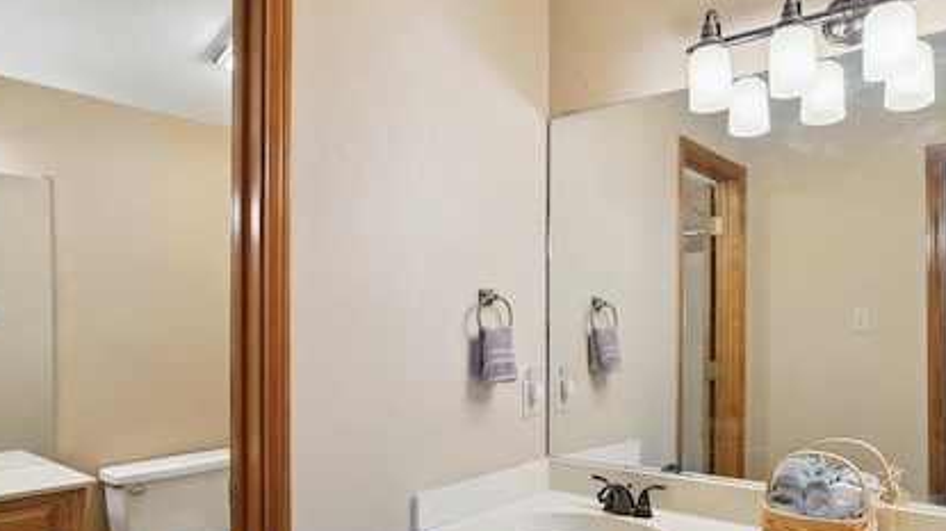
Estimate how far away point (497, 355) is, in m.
1.846
